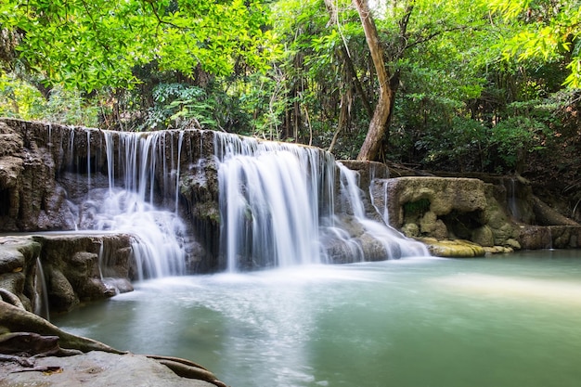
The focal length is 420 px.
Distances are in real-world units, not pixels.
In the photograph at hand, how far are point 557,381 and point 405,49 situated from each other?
37.6 ft

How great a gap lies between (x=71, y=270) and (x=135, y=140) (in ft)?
14.1

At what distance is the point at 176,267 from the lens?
7.29 meters

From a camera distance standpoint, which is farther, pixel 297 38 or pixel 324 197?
pixel 297 38

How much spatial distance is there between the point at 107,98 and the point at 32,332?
14.3 m

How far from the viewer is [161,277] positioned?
695 cm

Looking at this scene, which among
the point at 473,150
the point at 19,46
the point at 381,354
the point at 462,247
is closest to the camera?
the point at 381,354

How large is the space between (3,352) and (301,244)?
7500 millimetres

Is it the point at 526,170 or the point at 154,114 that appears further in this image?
the point at 526,170

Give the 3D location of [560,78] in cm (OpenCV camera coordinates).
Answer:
(954, -407, 1474)

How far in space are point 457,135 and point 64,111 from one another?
43.8 ft

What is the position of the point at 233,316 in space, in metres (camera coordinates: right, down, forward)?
(-0.64, 1.39, 4.70)

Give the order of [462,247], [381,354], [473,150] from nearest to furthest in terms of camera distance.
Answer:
1. [381,354]
2. [462,247]
3. [473,150]

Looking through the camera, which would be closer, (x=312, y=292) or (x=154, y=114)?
(x=312, y=292)

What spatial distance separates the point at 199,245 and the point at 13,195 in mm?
3160

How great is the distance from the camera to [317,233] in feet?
32.7

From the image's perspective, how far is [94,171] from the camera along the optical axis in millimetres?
8664

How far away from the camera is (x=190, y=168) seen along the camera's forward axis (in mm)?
8414

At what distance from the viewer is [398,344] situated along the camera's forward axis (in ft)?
12.6

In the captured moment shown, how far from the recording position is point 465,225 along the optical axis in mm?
12172

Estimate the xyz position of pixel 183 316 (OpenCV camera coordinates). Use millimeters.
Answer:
(-1201, 1383, 4668)

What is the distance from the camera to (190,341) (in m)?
3.88

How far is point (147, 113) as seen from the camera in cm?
1474
